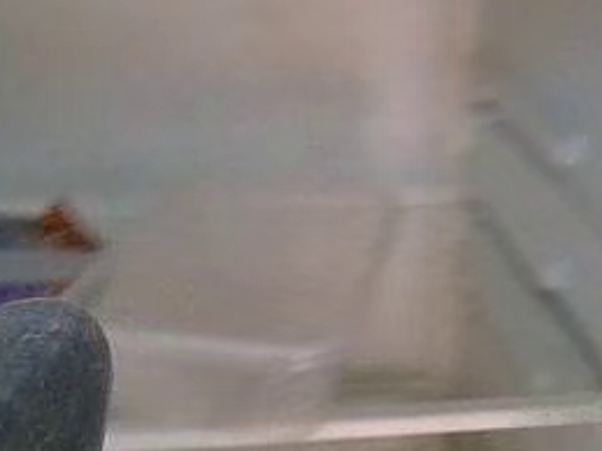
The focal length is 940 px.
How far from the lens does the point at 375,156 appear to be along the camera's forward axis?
0.570 meters

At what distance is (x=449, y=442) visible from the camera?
0.579 meters

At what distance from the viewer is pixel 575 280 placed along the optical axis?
0.418 meters

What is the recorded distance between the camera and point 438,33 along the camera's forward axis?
548 millimetres

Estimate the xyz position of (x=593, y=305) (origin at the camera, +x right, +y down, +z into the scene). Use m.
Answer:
(0.126, 0.035, 0.401)

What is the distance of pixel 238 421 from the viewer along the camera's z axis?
0.349 m

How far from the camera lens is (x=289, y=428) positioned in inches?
13.69

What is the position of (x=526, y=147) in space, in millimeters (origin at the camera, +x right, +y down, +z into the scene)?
(112, -38, 471)

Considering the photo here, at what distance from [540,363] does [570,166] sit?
0.100 metres

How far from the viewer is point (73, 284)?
40.1 cm

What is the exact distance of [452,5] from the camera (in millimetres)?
543

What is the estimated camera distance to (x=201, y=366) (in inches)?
13.87

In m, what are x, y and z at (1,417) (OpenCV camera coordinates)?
(-0.023, 0.015, 0.072)
